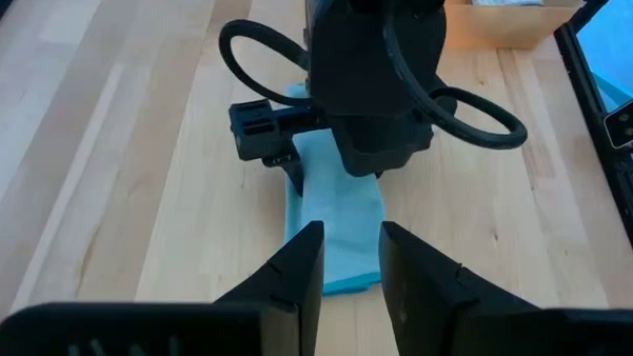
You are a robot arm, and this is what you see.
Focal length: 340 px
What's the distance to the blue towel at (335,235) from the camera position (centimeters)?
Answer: 29.2 cm.
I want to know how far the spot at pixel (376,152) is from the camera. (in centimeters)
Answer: 22.8 cm.
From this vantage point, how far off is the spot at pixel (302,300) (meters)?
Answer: 0.061 m.
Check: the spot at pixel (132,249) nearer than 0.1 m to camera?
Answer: No.
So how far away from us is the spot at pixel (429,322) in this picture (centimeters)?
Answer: 6.8 cm.
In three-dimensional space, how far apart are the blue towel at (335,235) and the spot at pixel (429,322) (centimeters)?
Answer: 22.5 cm.
